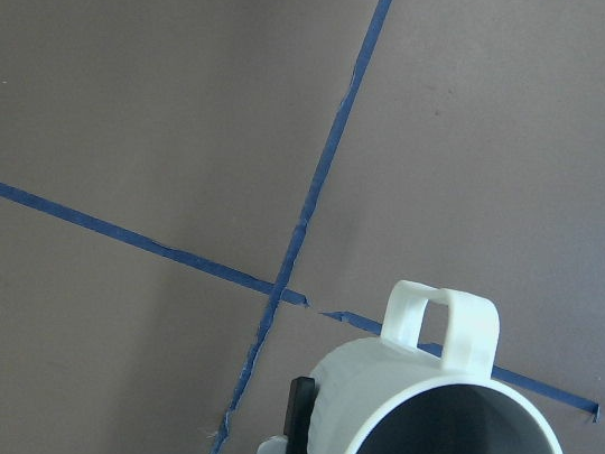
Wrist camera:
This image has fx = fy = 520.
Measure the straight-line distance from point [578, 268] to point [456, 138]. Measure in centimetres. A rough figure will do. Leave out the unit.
16
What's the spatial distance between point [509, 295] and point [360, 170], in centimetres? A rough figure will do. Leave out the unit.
17
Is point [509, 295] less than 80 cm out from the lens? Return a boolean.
True
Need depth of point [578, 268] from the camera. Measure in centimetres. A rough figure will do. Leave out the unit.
45
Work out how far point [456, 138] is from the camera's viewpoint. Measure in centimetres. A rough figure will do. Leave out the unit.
44
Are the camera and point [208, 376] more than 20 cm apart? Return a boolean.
True
